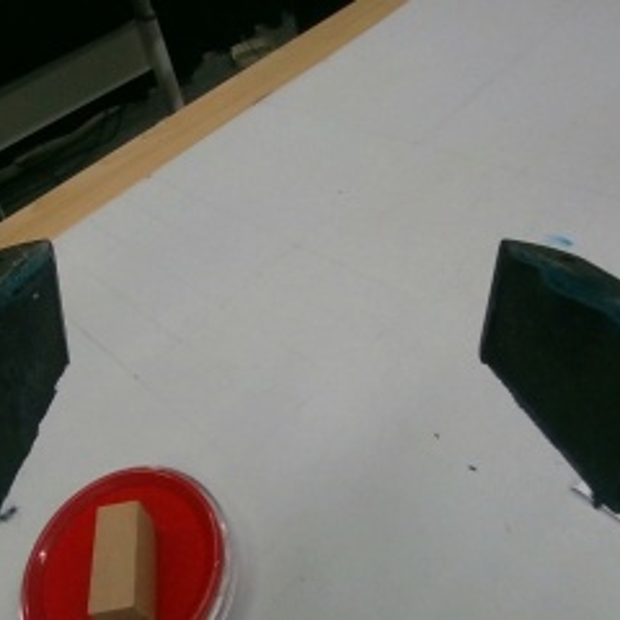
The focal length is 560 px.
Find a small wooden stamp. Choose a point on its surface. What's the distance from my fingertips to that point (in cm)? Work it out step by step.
Where the fingertips would meet: at (270, 286), depth: about 10.8 cm
Small wooden stamp: at (122, 556), depth: about 18.1 cm
Ahead = object depth - fingertip depth = 18.1 - 10.8 = 7.3 cm
Right of the fingertips: about -4.4 cm
Down from the fingertips: about 8.4 cm
Straight-line distance = sqrt(ahead^2 + right^2 + down^2) = sqrt(7.3^2 + (-4.4)^2 + 8.4^2) = 12.0 cm
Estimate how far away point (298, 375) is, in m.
0.26
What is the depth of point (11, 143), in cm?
157.3
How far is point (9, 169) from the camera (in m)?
1.59
